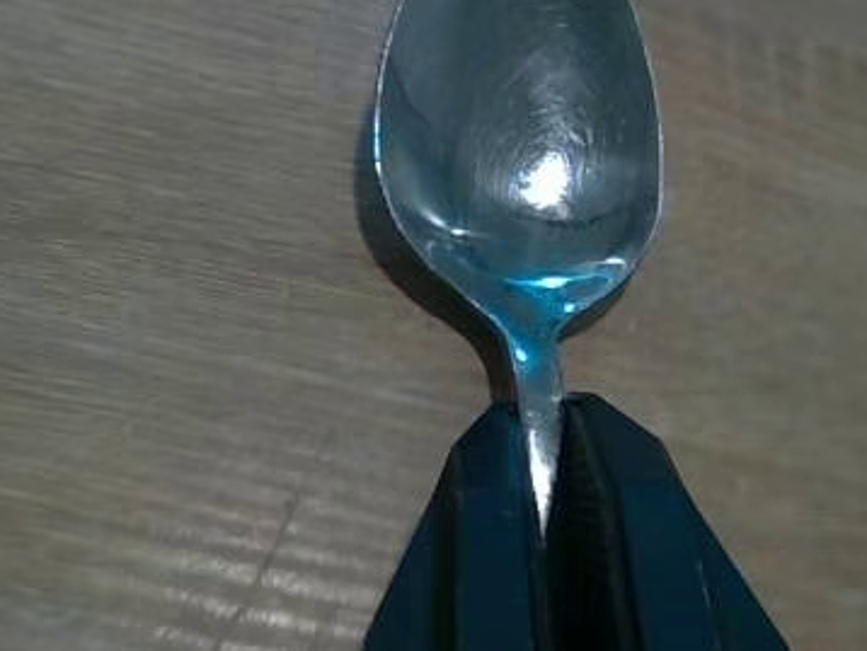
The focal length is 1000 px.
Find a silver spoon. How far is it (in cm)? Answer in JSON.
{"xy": [524, 139], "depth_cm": 12.1}
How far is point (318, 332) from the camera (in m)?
0.112
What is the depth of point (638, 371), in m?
0.128
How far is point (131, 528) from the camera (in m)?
0.119
